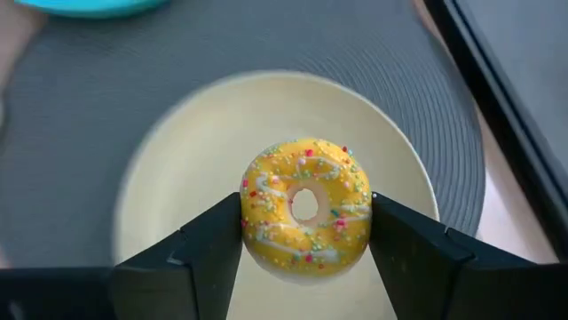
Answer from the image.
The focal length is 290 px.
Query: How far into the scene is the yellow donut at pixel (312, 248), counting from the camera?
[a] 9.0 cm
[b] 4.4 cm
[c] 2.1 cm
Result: [a]
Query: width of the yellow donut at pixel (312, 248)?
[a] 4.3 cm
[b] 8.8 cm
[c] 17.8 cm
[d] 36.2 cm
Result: [a]
